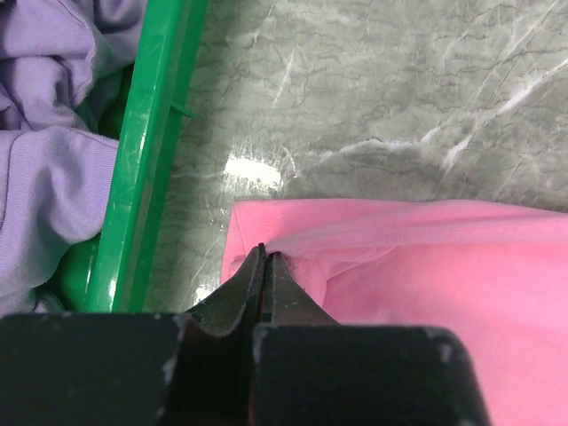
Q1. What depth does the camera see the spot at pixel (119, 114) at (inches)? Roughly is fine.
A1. The camera is 7 in from the spot at pixel (119, 114).

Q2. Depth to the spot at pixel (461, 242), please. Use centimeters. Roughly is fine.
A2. It's about 18 cm away.

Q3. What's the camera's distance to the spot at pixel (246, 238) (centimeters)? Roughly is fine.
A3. Maybe 18 cm.

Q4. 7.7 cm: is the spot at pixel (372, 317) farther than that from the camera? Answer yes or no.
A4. yes

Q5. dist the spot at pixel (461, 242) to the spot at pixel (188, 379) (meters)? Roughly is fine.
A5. ~0.17 m

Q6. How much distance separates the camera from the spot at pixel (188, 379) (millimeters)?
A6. It's 39 mm away.

